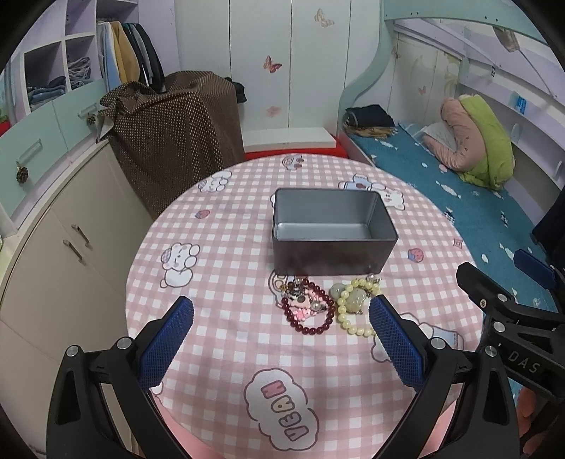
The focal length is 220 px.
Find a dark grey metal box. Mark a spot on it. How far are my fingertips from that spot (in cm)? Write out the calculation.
Where the fingertips would meet: pixel (283, 293), depth ≈ 13.1 cm
Dark grey metal box: pixel (328, 231), depth ≈ 32.5 cm
Ahead = object depth − fingertip depth = 32.5 − 13.1 = 19.4 cm
Right of the fingertips ≈ 6.7 cm
Down from the fingertips ≈ -4.2 cm
Distance = √(ahead² + right² + down²) = √(19.4² + 6.7² + (-4.2)²) = 20.9 cm
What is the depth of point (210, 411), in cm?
15.9
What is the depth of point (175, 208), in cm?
37.4
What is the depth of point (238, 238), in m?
0.321
